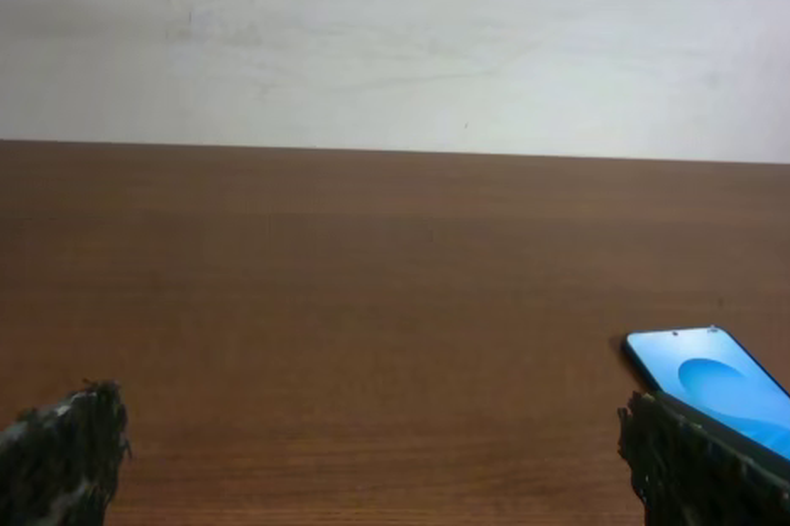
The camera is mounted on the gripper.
Operator: What left-right shift would put the TCP in line with the phone?
A) right 19.5 centimetres
B) left 19.5 centimetres
Robot: A
Operator: How much does the wrist need to advance for the fingertips to be even with the phone?
A) 19.9 centimetres
B) 9.8 centimetres
Robot: A
